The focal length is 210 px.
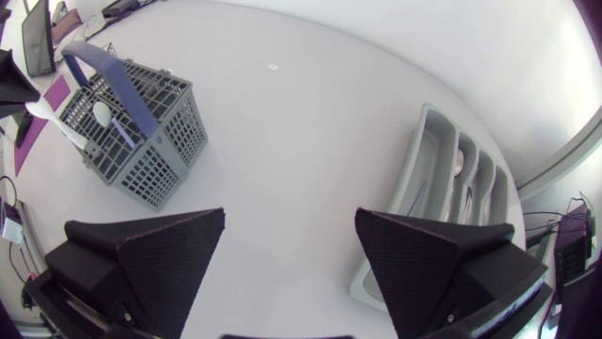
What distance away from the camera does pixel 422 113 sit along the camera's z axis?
0.331 m

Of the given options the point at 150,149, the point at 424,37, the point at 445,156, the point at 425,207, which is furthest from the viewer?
the point at 424,37

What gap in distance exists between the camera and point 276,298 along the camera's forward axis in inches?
8.91

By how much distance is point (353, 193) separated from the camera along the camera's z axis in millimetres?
306

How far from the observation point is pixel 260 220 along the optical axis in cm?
27.4

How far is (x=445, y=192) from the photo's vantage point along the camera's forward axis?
0.878 feet

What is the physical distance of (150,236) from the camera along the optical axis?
0.155 feet

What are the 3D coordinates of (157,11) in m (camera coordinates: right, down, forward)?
(-0.532, -0.579, 0.567)

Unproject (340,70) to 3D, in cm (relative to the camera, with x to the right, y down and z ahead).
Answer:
(10.8, -19.7, 44.0)

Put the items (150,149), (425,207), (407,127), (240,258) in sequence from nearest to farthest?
(150,149)
(240,258)
(425,207)
(407,127)

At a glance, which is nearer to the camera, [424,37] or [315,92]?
[315,92]

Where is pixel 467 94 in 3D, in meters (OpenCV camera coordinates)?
(0.552, -0.202, 0.486)

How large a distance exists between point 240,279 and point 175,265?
21.3 cm

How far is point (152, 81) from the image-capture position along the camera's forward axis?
0.220 metres

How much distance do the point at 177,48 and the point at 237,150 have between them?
0.361m

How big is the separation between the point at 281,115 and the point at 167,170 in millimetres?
205

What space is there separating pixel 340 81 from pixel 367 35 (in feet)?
0.826

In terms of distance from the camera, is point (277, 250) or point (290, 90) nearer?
point (277, 250)

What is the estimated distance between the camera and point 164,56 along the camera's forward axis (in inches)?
16.54

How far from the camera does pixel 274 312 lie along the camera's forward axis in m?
0.218

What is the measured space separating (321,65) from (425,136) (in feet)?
0.887

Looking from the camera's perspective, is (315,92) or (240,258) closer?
(240,258)

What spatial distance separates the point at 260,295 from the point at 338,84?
0.398m
